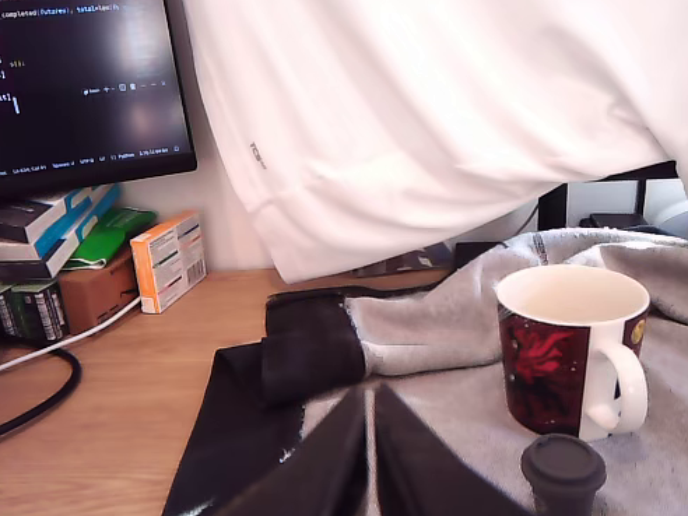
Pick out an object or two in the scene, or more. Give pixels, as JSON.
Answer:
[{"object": "black cable", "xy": [21, 418]}, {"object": "cup", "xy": [572, 350]}, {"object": "capsule", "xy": [562, 473]}, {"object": "monitor", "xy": [32, 41]}]

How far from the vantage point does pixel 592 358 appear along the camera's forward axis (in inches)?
13.34

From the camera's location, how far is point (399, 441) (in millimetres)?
104

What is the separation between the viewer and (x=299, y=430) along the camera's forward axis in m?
0.406

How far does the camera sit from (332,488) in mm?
89

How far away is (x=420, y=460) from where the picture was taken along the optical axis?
9.6cm

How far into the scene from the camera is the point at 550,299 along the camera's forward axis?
0.411m
